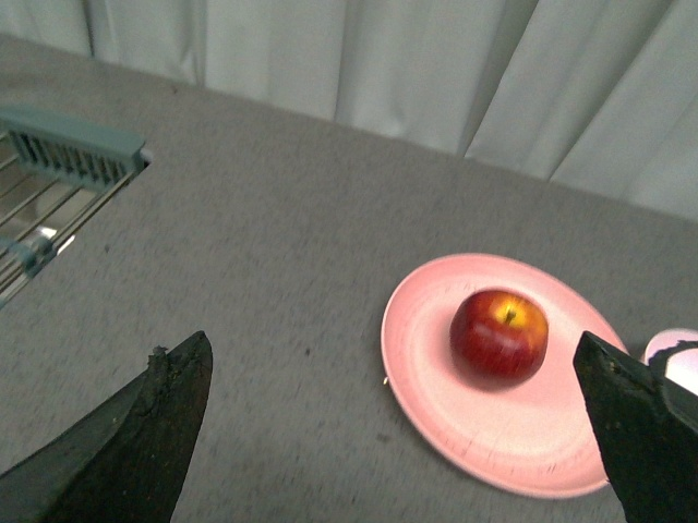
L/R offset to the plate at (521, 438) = Right: 0.13 meters.
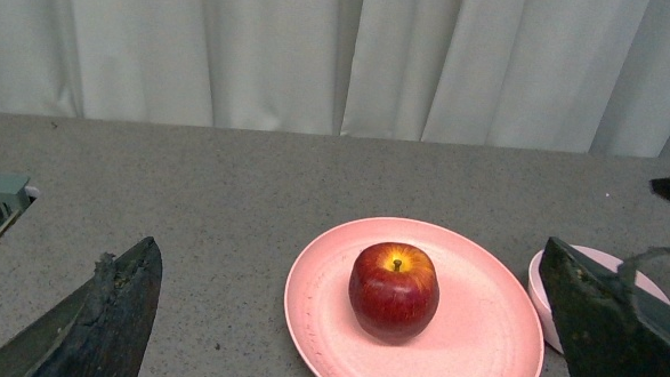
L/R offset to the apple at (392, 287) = Right: 0.06 meters.
